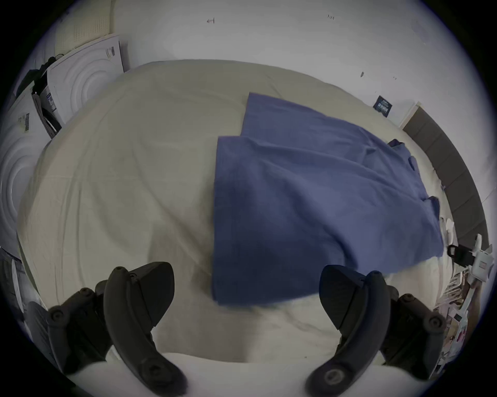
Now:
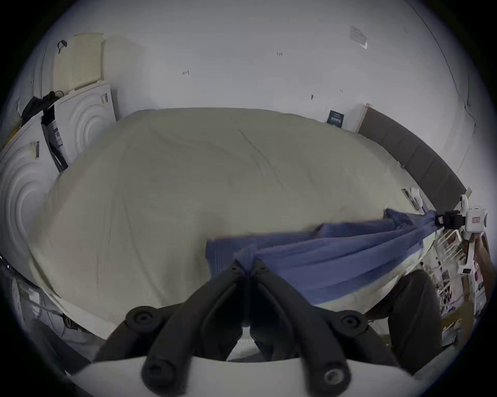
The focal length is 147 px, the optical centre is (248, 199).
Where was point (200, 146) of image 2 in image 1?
[207, 104]
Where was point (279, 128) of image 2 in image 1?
[325, 98]
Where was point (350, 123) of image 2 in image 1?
[397, 116]
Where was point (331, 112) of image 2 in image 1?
[380, 97]
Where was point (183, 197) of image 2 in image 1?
[149, 205]
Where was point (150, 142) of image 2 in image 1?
[141, 97]
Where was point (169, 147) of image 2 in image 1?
[161, 104]
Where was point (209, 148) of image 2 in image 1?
[220, 108]
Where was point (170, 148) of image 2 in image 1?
[161, 106]
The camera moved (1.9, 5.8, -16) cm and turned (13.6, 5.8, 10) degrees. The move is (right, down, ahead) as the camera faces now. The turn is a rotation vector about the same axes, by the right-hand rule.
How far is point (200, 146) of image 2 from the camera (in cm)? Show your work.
In image 1: (207, 104)
Lens distortion: too large to triangulate
Estimated depth ≈ 41.4 cm
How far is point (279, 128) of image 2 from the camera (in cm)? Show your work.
In image 1: (325, 98)
Lens distortion: too large to triangulate
Estimated depth ≈ 63.9 cm
